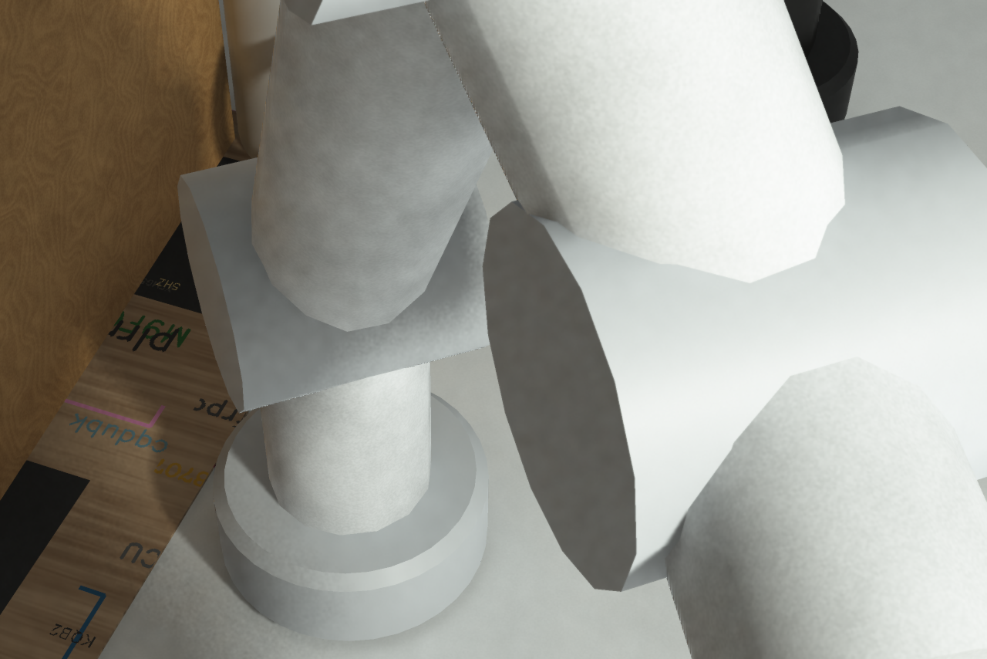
Operator: How far back from the lens is point 289,616?
Robot: 537 mm.
Operator: How far back from the lens is point 820,147?
Robot: 267 mm.
Operator: How far back from the lens is point 681,471?
Robot: 259 mm.
Operator: How far back from the lens is point 810,278?
Robot: 265 mm.
Operator: How far back from the lens is point 241,323?
Robot: 441 mm.
Operator: How far back from the lens is point 202,73?
Robot: 659 mm.
